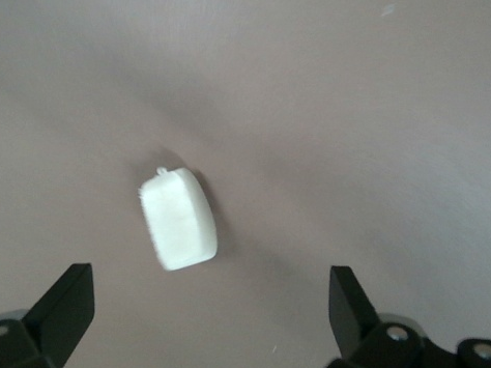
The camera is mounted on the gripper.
The camera's distance to the bun at (178, 220) comes out to 0.260m.
Taken left-right from the claw, the bun at (178, 220) is located 0.027m left.
